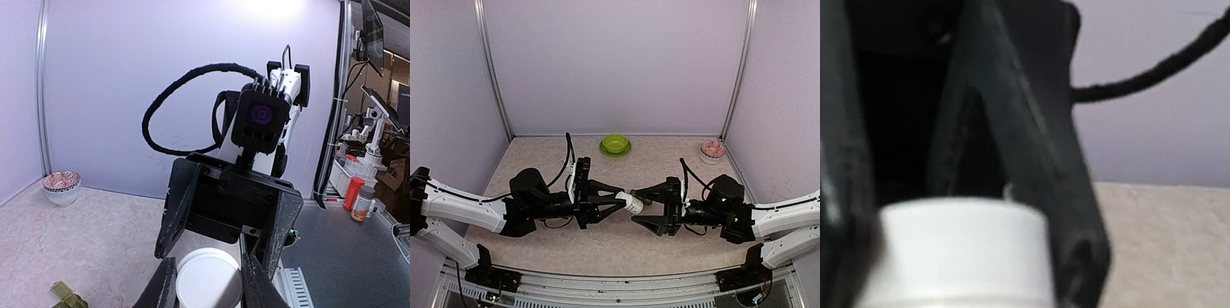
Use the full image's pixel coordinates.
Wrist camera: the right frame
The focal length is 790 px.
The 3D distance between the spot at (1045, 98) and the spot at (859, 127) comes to 3.6 cm.
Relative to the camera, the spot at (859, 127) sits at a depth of 10.7 cm.
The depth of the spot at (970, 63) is 15.3 cm.
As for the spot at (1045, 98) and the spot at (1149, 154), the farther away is the spot at (1149, 154).
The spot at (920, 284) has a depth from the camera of 9.1 cm.
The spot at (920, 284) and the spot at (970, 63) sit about 7.0 cm from each other.
